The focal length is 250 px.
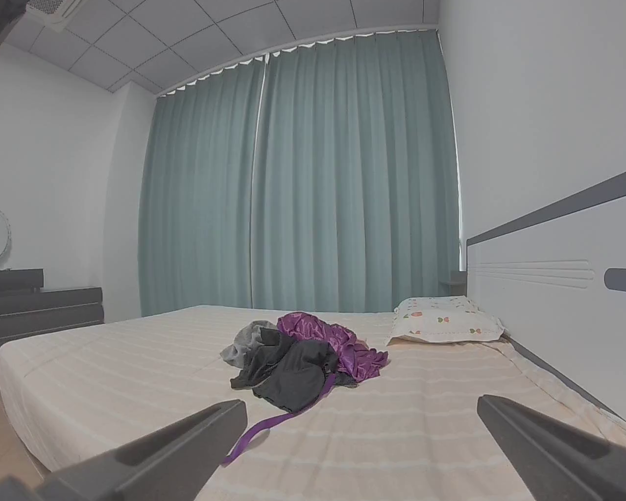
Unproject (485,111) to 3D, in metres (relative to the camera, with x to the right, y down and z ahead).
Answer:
(0.796, -0.699, 0.976)

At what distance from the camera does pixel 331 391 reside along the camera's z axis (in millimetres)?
539

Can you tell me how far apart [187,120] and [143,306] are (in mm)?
2139

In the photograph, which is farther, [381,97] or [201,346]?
[381,97]

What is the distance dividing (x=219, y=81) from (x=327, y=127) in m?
1.524

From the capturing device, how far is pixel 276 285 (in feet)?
6.965

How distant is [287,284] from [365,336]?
45.92 inches

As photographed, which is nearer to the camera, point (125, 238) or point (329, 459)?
point (329, 459)

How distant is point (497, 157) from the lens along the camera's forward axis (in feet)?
2.857

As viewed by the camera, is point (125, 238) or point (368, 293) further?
point (125, 238)

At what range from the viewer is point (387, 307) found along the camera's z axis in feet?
5.941

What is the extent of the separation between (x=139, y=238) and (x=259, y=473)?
318.5 cm

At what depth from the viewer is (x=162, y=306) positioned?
2585mm

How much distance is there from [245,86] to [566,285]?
9.689ft

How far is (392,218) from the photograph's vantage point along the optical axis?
184.6 centimetres

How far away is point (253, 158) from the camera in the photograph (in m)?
2.275

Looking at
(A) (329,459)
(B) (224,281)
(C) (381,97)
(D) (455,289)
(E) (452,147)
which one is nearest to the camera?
(A) (329,459)

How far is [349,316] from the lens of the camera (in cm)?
144.6

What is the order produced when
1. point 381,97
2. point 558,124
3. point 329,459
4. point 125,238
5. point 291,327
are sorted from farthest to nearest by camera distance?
point 125,238
point 381,97
point 291,327
point 558,124
point 329,459

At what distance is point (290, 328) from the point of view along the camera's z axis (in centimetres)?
81.5

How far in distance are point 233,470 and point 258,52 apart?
3173mm

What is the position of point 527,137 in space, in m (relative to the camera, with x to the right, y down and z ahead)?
(0.654, -0.382, 0.594)

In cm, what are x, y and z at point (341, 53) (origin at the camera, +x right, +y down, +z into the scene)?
(20.1, -185.0, 206.9)
